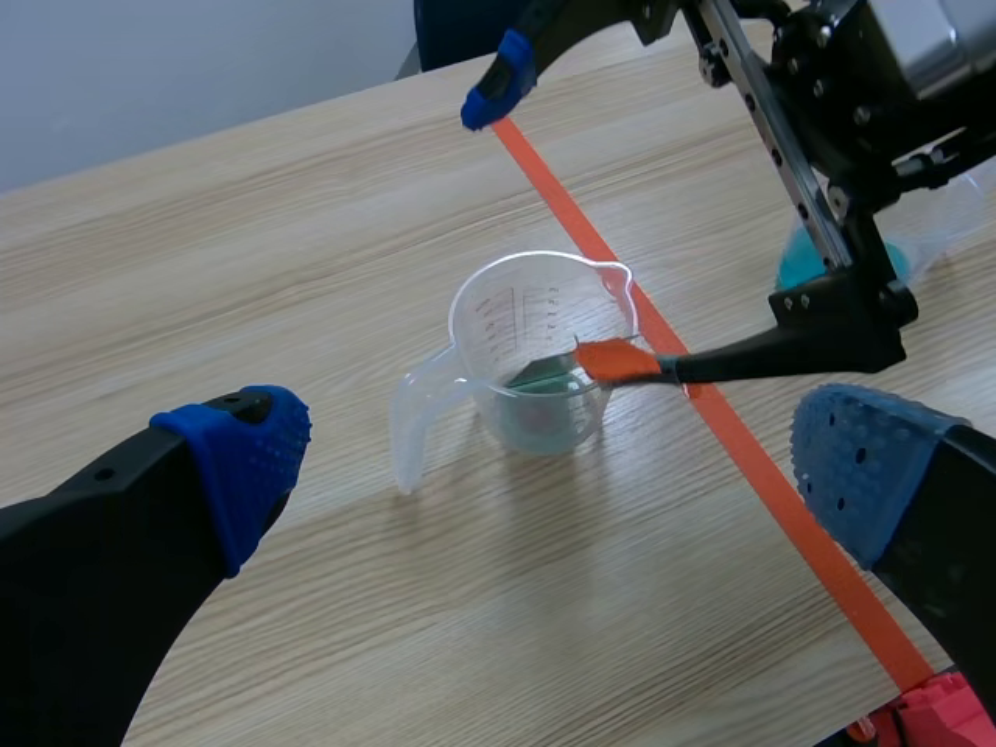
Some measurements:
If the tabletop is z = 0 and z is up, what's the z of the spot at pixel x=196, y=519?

0.243 metres.

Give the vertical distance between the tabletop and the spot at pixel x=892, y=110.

0.232 metres.

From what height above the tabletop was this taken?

0.326 metres.

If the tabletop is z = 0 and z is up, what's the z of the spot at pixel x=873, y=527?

0.236 metres.

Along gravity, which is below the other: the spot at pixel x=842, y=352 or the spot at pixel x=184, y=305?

The spot at pixel x=184, y=305.

